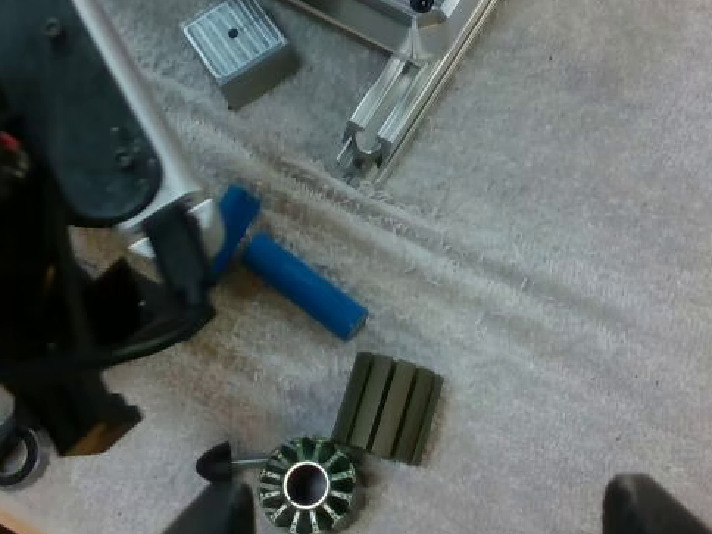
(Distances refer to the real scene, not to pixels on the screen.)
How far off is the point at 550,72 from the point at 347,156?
0.359ft

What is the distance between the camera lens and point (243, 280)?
1.421ft

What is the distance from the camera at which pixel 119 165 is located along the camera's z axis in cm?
23.3

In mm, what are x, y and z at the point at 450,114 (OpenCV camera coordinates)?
(47, -76, 446)

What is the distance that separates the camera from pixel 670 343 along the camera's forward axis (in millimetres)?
401

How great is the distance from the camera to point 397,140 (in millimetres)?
426

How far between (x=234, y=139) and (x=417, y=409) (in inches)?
6.65

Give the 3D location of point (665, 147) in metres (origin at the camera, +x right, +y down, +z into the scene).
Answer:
(0.148, -0.057, 0.428)

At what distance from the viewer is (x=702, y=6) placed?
44.6cm

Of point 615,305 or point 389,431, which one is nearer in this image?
point 389,431

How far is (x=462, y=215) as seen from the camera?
430mm

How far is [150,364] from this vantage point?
42.6 cm

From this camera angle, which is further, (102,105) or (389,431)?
(389,431)

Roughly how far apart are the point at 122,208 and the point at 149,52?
26.6cm

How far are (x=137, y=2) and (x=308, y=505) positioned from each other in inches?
11.14

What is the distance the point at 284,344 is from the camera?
1.383 feet

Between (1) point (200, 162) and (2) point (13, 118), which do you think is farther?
(1) point (200, 162)

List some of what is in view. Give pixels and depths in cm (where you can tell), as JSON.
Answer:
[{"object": "dark ribbed block", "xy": [387, 408], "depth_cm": 38.4}, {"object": "round toothed ring", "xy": [308, 481]}]
